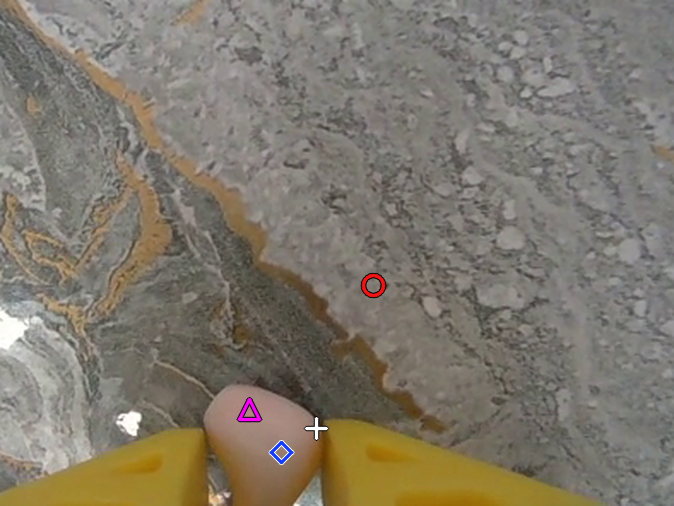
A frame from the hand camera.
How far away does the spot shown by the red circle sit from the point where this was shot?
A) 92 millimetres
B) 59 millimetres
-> A) 92 millimetres
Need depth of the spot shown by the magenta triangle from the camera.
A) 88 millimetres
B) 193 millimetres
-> A) 88 millimetres
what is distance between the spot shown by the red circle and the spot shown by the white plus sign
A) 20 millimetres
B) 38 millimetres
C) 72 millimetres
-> A) 20 millimetres
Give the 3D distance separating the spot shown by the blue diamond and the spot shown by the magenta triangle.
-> 7 millimetres
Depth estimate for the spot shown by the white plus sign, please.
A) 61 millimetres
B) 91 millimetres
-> B) 91 millimetres
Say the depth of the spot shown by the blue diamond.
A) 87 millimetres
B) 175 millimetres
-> A) 87 millimetres
